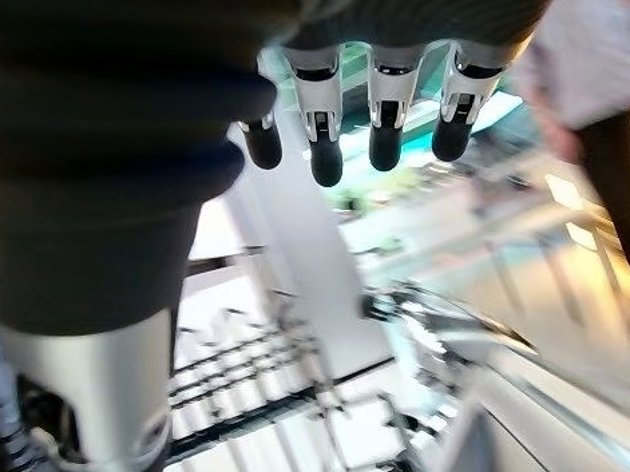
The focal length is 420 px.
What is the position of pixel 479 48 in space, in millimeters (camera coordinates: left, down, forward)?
(-37, -42, 99)

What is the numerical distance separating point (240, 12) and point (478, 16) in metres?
0.052

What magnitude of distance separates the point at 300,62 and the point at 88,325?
93 mm

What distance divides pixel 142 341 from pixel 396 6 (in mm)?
73

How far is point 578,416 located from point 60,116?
346mm

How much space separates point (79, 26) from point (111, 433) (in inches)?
2.61

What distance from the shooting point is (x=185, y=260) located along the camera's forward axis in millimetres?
70

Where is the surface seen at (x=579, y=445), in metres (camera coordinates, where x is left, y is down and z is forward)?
(-0.178, 0.141, 0.269)

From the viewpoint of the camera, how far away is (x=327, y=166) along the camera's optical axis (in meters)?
0.188

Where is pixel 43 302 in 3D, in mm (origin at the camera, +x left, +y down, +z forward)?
(39, 10, 61)

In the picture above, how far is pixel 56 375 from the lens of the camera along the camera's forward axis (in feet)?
0.224

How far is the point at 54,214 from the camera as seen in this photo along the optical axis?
0.174ft

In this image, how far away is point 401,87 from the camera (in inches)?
5.82

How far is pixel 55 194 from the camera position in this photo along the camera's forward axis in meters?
0.052

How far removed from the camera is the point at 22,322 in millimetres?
63

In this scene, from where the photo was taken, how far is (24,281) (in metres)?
0.059

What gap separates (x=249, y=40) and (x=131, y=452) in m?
0.075

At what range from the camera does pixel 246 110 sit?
0.062 m
